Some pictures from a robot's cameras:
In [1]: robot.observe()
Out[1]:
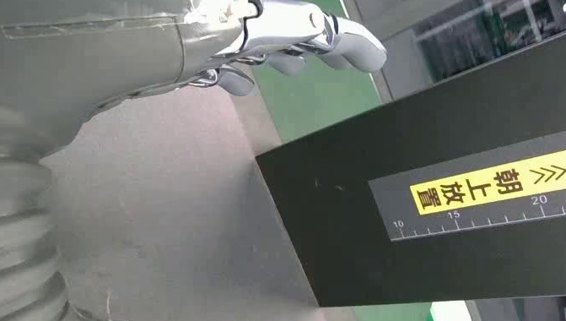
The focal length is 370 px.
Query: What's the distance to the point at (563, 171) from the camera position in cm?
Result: 18.7 cm.
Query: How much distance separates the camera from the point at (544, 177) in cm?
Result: 19.2 cm.
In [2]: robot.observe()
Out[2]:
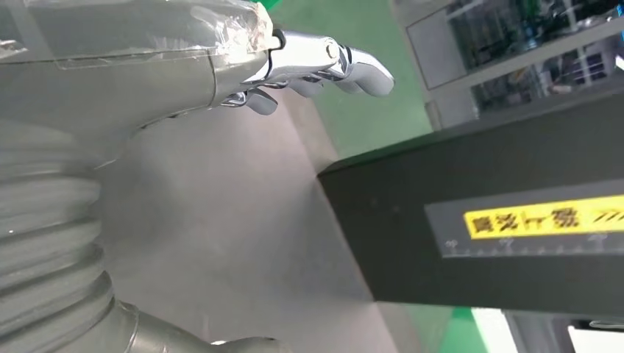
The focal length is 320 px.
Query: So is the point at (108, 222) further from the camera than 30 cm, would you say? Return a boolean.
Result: False
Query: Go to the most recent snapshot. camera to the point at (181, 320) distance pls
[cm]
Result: 18.3 cm.
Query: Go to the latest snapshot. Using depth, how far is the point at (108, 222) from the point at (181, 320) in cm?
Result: 7.0 cm.
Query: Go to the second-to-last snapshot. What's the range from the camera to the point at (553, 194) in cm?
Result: 19.2 cm.
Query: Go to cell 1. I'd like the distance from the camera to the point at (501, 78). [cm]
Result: 19.2 cm.
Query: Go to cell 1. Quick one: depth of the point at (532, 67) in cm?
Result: 18.4 cm.
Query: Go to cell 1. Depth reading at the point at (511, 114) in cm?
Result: 19.4 cm.
